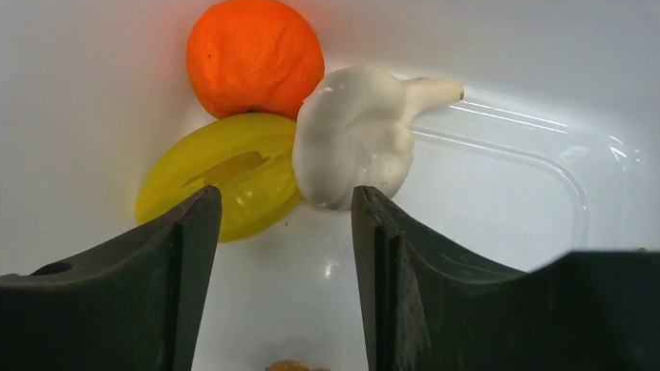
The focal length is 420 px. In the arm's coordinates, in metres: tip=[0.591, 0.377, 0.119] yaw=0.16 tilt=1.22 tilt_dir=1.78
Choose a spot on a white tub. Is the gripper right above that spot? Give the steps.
White tub: at (547, 8)
Where the gripper would land: (313, 229)
Gap right in the picture ≈ 0.111 m
Gap up in the picture ≈ 0.080 m
Picture right, in the arm's axes = (cos(yaw), sin(yaw)) = (cos(0.16), sin(0.16)) = (0.987, 0.159)
Picture up, in the arm's axes = (-sin(yaw), cos(yaw)) = (-0.159, 0.987)
Move = gap right · picture right + gap up · picture up = 0.111 · (0.987, 0.159) + 0.080 · (-0.159, 0.987) = (0.097, 0.097) m
Goal = tip + move = (0.591, 0.377) + (0.097, 0.097) = (0.688, 0.474) m
Distance to move = √(0.097² + 0.097²) = 0.137 m
Lined up (within 0.02 m)? 0.137 ≥ 0.02, so no
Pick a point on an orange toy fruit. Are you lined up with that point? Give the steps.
Orange toy fruit: at (255, 60)
Where the gripper would land: (313, 229)
Gap right in the picture ≈ -0.019 m
Gap up in the picture ≈ 0.070 m
Picture right, in the arm's axes = (cos(yaw), sin(yaw)) = (cos(0.16), sin(0.16)) = (0.987, 0.159)
Picture up, in the arm's axes = (-sin(yaw), cos(yaw)) = (-0.159, 0.987)
Move = gap right · picture right + gap up · picture up = -0.019 · (0.987, 0.159) + 0.070 · (-0.159, 0.987) = (-0.030, 0.066) m
Goal = tip + move = (0.591, 0.377) + (-0.030, 0.066) = (0.561, 0.443) m
Distance to move = √((-0.030)² + 0.066²) = 0.072 m
Lined up (within 0.02 m)? 0.072 ≥ 0.02, so no
